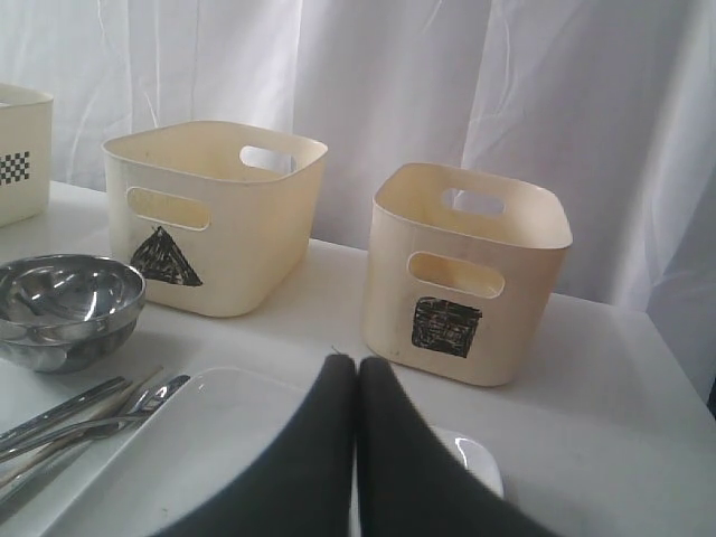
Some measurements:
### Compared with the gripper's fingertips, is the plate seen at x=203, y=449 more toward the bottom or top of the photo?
Bottom.

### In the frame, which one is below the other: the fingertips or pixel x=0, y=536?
Pixel x=0, y=536.

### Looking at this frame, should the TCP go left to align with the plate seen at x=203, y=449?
Yes.

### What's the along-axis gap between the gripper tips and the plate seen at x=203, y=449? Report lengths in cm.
About 20.6cm.

